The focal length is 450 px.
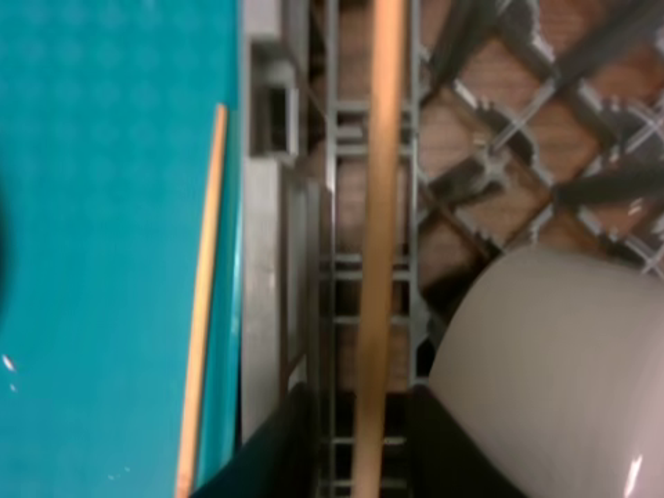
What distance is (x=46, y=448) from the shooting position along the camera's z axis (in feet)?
0.722

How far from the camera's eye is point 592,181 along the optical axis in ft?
0.617

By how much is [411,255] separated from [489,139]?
2.42 inches

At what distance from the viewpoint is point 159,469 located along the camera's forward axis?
0.216 meters

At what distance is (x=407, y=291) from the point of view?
0.657ft

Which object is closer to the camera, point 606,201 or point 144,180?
point 606,201

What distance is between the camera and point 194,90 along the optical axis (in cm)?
20.9

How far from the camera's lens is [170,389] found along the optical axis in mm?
214

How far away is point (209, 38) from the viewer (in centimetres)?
20.7

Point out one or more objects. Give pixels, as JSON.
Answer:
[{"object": "small white cup", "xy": [584, 374]}]

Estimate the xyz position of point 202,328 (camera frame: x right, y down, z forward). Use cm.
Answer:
(-5.9, 3.6, 20.8)

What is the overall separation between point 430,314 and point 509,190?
0.214 ft

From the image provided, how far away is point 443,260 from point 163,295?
12.9cm

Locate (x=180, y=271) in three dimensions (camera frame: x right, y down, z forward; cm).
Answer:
(-7.0, 1.0, 21.2)

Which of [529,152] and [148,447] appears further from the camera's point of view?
[148,447]

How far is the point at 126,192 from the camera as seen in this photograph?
0.213m
